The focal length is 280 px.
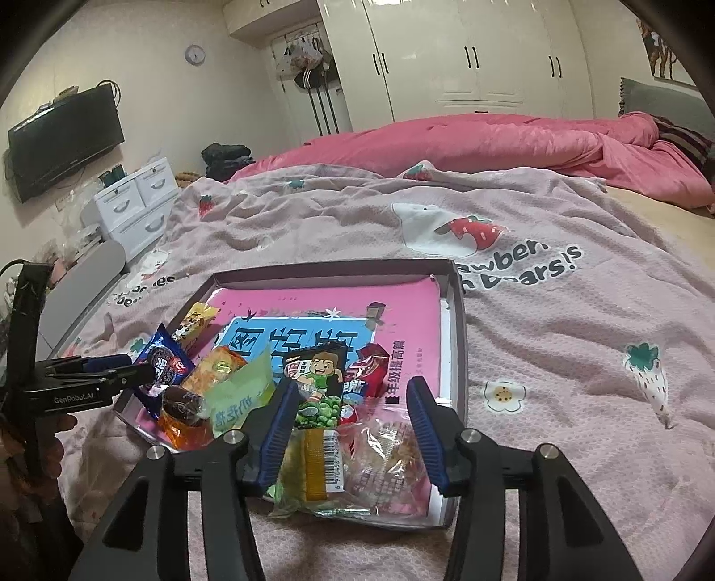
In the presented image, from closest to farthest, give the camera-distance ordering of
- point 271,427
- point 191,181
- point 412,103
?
point 271,427 < point 191,181 < point 412,103

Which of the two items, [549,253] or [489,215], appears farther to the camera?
[489,215]

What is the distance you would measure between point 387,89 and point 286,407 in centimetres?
264.5

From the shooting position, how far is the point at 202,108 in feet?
5.15

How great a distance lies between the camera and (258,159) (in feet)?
8.01

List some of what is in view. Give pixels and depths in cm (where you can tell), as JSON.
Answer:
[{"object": "pink duvet", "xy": [492, 139], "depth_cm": 50.7}, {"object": "green pack", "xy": [241, 398], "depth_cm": 16.1}, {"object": "clear pack", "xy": [358, 461]}, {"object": "shallow box", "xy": [460, 313], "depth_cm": 20.1}, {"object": "blue Oreo pack", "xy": [163, 362], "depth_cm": 21.0}, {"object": "wall television", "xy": [63, 139]}]

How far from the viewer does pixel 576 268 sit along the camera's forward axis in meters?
0.20

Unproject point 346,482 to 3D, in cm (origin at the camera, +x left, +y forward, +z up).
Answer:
(0.4, 11.5, -8.3)

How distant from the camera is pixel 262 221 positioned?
1.496ft

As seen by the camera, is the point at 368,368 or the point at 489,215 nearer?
the point at 368,368

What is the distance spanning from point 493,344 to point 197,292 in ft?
1.10

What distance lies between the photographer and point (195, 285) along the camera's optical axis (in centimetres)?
37.4

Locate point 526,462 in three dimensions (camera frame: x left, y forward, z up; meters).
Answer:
(-0.054, 0.064, -0.047)

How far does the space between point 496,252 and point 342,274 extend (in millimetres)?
171

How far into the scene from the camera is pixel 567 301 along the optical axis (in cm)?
18.7

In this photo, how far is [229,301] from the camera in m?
0.32

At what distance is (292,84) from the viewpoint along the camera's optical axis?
2343 mm

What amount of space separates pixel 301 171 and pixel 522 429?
625 millimetres
